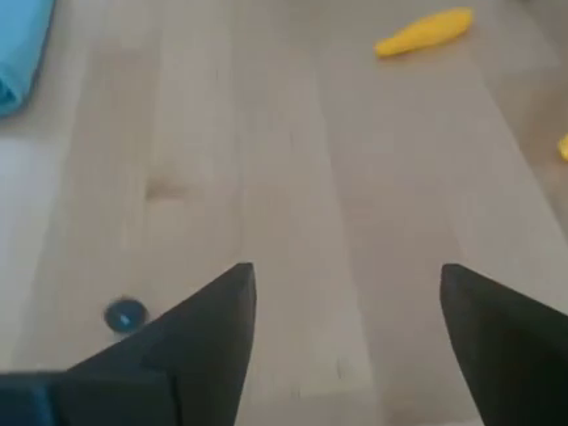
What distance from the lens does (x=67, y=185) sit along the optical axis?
0.233 m

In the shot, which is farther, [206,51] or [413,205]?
[206,51]

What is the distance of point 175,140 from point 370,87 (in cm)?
11.7

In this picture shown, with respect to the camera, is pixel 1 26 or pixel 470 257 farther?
pixel 1 26

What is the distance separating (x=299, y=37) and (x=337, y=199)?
0.136 metres

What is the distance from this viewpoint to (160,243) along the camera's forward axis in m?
0.206

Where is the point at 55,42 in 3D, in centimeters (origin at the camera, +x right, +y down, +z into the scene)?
(-16.0, -12.0, 31.0)

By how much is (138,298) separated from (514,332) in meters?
0.160

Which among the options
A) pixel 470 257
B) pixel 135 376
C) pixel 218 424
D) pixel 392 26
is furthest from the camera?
pixel 392 26

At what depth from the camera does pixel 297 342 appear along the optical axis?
0.171 meters

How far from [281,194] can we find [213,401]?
14.0 centimetres

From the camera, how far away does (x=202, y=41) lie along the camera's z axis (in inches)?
11.62

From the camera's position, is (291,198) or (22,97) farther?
(22,97)

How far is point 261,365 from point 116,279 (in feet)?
0.259

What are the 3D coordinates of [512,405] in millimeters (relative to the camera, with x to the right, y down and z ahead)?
(40, 34, 71)

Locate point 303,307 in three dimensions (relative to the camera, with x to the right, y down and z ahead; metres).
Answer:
(0.008, 0.040, 0.179)

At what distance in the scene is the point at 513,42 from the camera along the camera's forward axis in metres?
0.262

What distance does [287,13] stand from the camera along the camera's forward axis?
30.4 centimetres

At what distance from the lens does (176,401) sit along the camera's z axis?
0.217 feet

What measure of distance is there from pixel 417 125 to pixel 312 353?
5.35 inches

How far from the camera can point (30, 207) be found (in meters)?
0.227

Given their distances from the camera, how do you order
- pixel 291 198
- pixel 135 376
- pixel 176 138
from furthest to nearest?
pixel 176 138 → pixel 291 198 → pixel 135 376

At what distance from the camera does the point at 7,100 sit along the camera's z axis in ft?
0.864
